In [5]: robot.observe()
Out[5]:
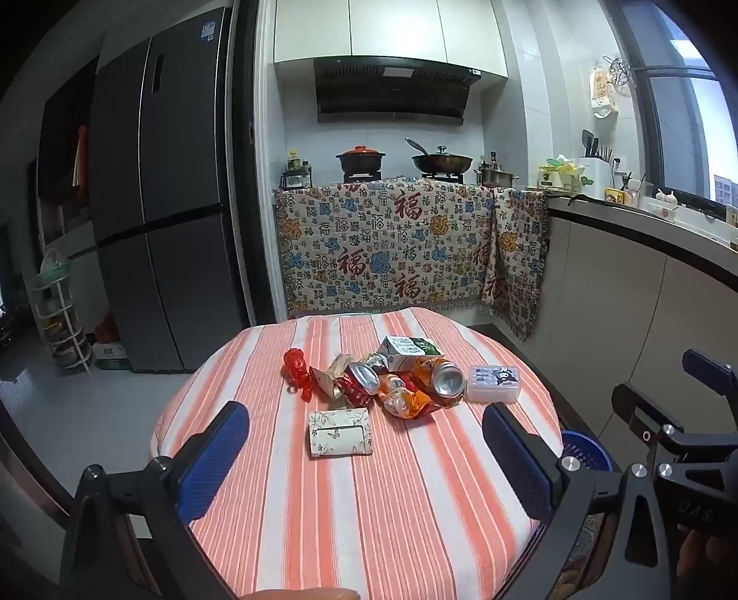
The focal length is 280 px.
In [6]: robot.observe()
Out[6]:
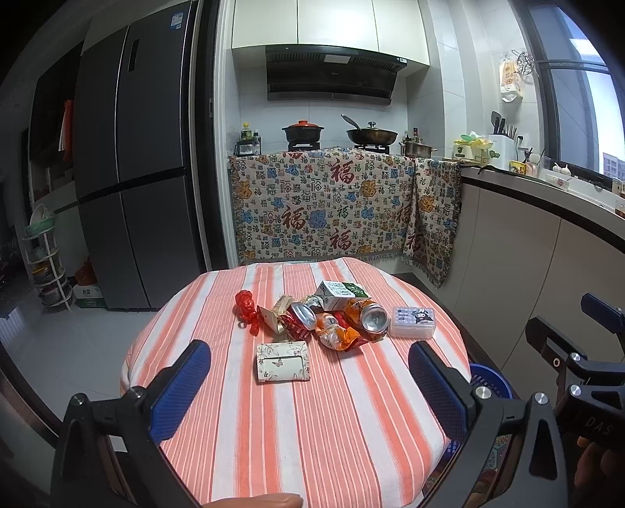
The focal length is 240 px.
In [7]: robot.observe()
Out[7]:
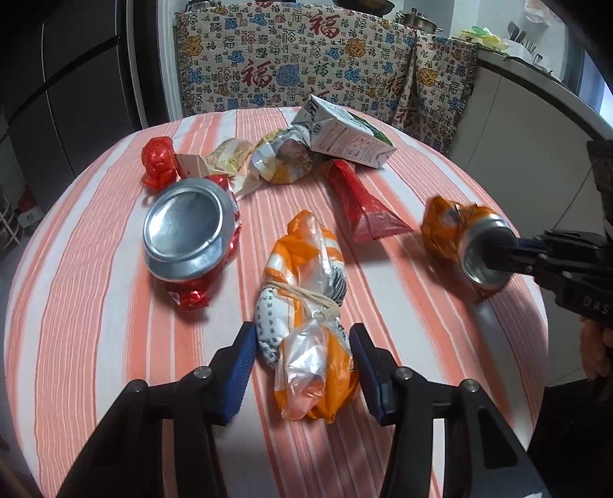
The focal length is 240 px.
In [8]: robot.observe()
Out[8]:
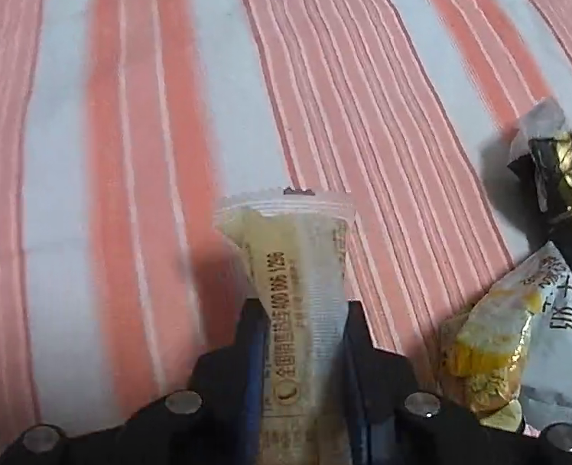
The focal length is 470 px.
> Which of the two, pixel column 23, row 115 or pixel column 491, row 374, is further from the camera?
Pixel column 23, row 115.
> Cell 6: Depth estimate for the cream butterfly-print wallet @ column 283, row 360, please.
About 35.0 centimetres.
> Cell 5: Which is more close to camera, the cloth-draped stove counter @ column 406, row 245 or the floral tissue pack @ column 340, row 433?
The floral tissue pack.
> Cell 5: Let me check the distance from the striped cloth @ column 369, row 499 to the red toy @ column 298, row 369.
About 25.5 centimetres.
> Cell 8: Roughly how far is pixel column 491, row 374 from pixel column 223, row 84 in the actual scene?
About 15.9 centimetres.
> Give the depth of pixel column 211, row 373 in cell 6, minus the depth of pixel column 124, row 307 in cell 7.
22.4 centimetres.
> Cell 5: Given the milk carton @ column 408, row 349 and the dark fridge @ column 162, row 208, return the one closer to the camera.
The milk carton.
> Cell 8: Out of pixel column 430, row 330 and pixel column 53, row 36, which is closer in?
Pixel column 430, row 330.
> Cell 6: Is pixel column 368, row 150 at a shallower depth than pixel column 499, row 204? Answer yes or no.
No.
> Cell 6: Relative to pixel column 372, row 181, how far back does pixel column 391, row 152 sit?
About 33.5 centimetres.
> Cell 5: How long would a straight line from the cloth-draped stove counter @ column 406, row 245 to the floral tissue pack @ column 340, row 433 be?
About 97.3 centimetres.
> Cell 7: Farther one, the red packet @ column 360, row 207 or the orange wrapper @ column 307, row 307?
The red packet.
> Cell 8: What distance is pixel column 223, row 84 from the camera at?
About 20.1 centimetres.
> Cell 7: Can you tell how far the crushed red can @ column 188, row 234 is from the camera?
About 11.5 centimetres.
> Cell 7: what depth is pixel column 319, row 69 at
About 69.1 centimetres.
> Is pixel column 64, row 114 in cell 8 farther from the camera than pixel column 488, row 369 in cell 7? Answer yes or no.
Yes.
